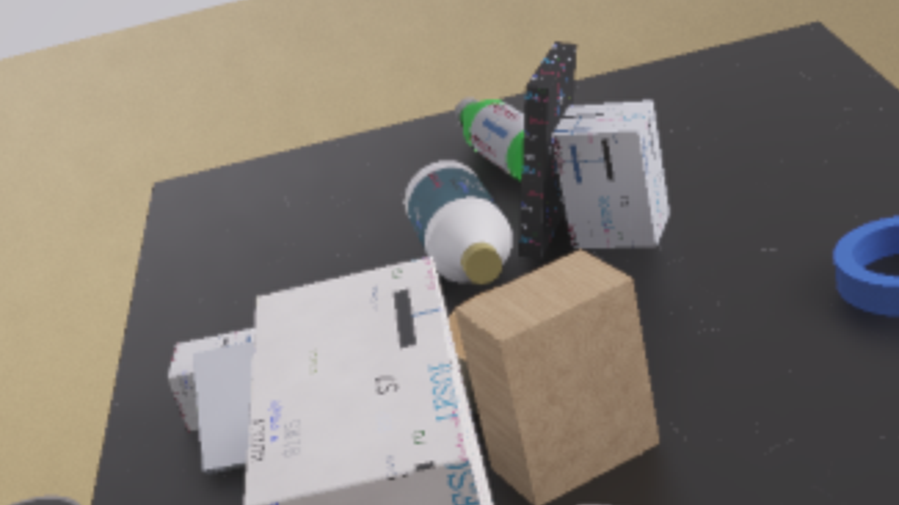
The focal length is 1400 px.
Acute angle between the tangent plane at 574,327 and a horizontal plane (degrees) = 90
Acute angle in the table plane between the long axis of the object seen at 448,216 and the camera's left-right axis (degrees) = 77
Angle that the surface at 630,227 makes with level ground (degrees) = 90
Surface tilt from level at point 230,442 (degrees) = 38
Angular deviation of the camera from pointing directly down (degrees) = 63
